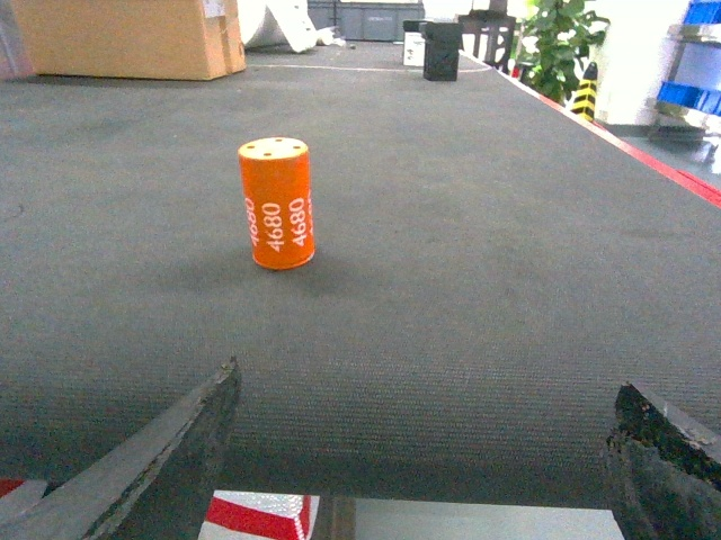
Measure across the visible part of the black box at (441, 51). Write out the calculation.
Real size ≈ 8.6 cm
Opposite edges: (425, 51), (459, 51)
Apparent size = 459 − 425 = 34 px
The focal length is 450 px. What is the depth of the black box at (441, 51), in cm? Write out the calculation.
Distance from the camera = focal length × real size / apparent size = 450 × 8.6 / 34 = 113.8 cm
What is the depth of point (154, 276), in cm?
31.0
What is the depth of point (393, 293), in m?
0.30
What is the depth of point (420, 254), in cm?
34.3
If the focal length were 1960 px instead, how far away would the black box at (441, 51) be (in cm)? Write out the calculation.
Distance from the camera = focal length × real size / apparent size = 1960 × 8.6 / 34 = 495.8 cm
